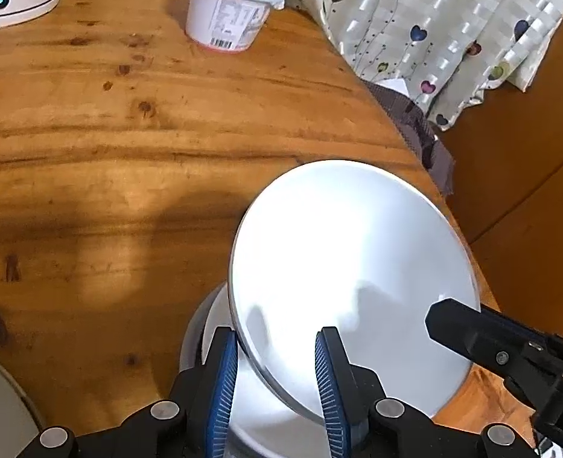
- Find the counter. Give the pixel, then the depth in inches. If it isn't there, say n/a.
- (34, 153), 9.3 inches
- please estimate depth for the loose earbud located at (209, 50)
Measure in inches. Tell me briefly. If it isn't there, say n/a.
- n/a
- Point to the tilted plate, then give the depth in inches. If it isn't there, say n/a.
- (354, 274), 6.9 inches
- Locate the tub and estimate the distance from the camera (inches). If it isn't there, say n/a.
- (230, 8), 14.2 inches
